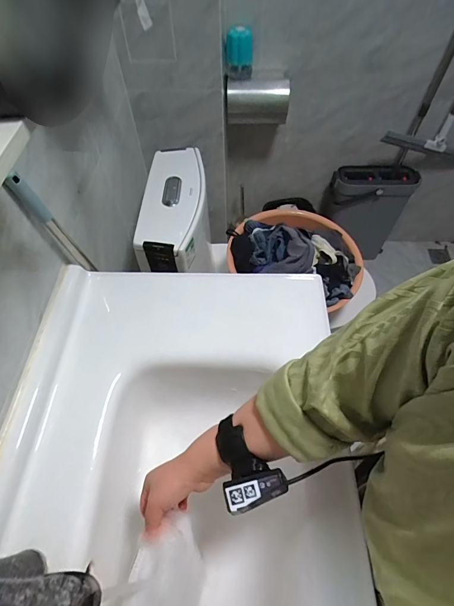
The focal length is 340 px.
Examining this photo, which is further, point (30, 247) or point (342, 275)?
point (342, 275)

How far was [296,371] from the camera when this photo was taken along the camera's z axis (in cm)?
36.8

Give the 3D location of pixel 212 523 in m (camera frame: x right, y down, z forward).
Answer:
(-0.023, 0.342, 0.523)

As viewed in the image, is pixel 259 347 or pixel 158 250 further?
pixel 158 250

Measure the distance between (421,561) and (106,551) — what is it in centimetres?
43.4

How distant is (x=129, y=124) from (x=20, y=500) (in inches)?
38.43

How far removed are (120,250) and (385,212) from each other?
1184 millimetres

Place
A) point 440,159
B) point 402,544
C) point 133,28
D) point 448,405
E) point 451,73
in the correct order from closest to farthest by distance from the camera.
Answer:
point 448,405
point 402,544
point 133,28
point 451,73
point 440,159

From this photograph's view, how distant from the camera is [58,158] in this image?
0.603 m

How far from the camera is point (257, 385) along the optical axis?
1.934ft

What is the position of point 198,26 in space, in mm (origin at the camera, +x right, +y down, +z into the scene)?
(-70, -671, 820)

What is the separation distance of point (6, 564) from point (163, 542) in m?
0.164

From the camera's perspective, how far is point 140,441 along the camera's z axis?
1.920 feet

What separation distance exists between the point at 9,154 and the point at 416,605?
49.3 centimetres

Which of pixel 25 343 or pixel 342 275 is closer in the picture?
pixel 25 343

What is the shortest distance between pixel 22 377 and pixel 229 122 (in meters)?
1.065

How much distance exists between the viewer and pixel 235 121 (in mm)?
1172

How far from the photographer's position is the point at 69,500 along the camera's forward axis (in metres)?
0.478

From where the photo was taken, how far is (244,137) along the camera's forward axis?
1270 mm

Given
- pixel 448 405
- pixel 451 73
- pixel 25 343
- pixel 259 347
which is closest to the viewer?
pixel 448 405

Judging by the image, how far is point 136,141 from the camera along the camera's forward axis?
106.4 centimetres

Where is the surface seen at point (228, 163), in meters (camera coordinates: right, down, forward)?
(0.006, -0.579, 1.401)

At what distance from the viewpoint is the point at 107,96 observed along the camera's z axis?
844 mm
